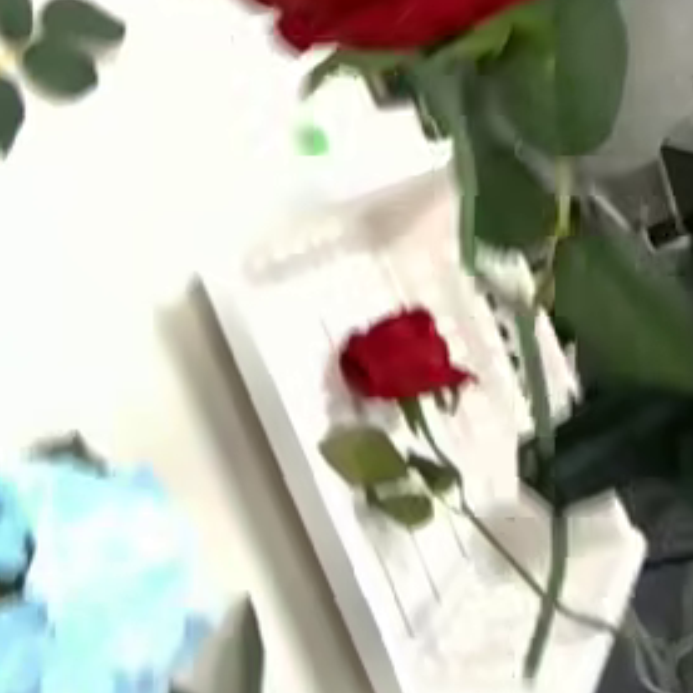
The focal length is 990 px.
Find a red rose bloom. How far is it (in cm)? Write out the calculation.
Position in the image: (402, 355)
Opposite edges: (350, 387), (446, 343)
Apparent size = sqrt((446 - 350)^2 + (387 - 343)^2) = 106 px
Physical size ≈ 7.4 cm
Depth = focal length * physical size / apparent size = 990 * 7.4 / 106 = 69.1 cm
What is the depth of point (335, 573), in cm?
59.2
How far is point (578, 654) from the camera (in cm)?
66.6
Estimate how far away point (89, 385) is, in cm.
51.0
